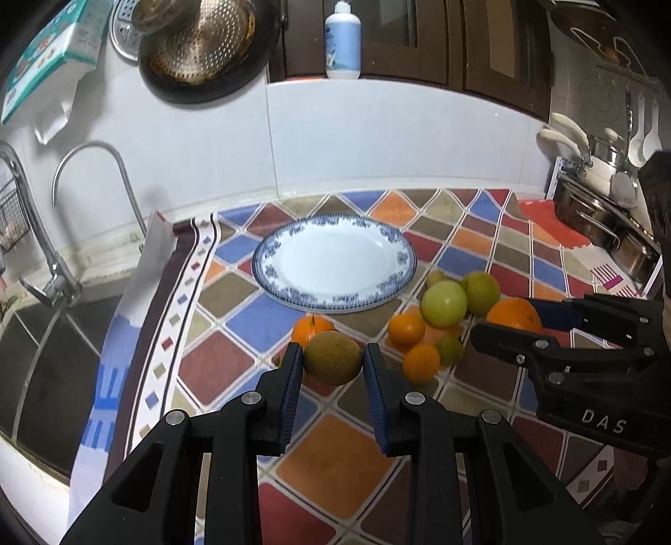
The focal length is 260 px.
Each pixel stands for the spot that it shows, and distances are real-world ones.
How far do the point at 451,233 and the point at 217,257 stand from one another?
38.9cm

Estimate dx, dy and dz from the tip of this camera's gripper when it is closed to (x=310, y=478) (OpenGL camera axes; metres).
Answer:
(-0.016, -0.108, -0.020)

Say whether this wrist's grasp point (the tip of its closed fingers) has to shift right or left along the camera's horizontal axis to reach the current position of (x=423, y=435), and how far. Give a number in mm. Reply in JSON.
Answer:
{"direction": "right", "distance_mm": 26}

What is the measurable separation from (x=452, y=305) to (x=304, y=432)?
179 millimetres

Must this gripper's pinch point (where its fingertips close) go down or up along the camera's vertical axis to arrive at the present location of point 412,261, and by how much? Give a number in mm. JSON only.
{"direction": "up", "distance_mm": 65}

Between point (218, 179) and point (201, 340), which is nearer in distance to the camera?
point (201, 340)

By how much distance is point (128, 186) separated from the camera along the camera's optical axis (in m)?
0.270

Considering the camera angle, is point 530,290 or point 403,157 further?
point 403,157

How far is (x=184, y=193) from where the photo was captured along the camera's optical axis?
0.388 m

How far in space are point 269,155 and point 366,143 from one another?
0.552 feet

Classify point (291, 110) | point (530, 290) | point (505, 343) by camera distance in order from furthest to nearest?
point (291, 110) → point (530, 290) → point (505, 343)

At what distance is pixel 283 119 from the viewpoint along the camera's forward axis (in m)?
0.349

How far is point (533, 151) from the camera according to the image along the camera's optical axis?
0.443 meters

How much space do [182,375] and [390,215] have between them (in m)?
0.405

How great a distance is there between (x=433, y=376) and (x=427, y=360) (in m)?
0.017

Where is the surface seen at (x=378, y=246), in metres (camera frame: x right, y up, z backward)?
(0.067, 0.056, -0.368)

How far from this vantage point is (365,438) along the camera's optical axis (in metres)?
0.175

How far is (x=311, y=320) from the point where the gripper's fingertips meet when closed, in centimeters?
9.6

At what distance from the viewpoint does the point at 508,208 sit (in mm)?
474

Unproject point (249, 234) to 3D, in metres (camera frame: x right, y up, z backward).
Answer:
(-0.141, 0.086, -0.420)

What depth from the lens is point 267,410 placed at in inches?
3.03

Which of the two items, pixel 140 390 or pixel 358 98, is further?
pixel 358 98

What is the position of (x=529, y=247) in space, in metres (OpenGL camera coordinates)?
(0.368, 0.070, -0.376)

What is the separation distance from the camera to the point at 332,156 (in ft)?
1.337

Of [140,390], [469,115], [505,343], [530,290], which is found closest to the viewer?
[505,343]

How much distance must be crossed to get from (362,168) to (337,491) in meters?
0.466

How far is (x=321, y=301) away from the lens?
0.276 m
